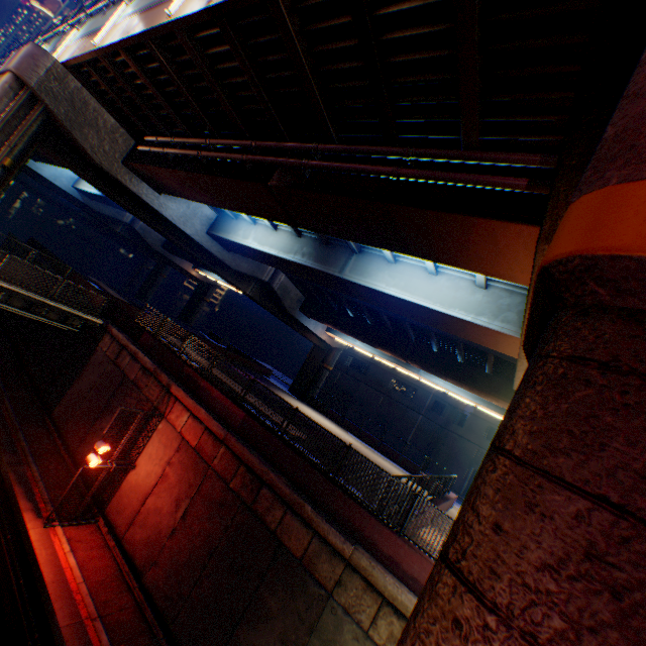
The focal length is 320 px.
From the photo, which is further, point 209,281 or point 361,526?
point 209,281

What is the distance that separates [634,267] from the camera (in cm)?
106

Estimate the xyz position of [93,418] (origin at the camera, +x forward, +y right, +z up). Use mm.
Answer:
(16781, -11930, -4956)

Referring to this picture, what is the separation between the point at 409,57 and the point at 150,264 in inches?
3284

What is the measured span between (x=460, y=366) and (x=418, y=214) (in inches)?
648

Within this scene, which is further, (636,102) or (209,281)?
(209,281)

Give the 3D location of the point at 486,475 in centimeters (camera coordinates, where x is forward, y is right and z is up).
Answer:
(114, 58, -54)

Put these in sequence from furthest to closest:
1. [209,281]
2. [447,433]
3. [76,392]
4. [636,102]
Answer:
1. [209,281]
2. [447,433]
3. [76,392]
4. [636,102]

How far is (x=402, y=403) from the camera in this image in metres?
42.4

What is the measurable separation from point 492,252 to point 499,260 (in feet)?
0.94

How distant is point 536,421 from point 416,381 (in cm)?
4381

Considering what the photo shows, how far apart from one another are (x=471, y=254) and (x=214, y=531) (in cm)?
1206

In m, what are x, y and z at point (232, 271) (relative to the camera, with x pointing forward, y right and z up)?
(23.80, -6.66, 3.83)

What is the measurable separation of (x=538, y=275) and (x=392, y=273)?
11.6 metres

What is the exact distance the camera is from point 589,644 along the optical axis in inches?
31.6

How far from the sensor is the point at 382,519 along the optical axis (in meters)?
9.45

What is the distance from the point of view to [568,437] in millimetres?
1002

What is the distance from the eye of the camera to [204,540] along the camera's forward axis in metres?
11.3

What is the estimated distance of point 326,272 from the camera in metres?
14.2

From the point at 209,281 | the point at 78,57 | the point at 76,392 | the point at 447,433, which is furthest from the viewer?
the point at 209,281

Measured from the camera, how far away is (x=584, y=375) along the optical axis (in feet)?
3.44

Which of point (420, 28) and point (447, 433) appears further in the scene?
point (447, 433)

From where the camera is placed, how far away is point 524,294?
33.7 feet
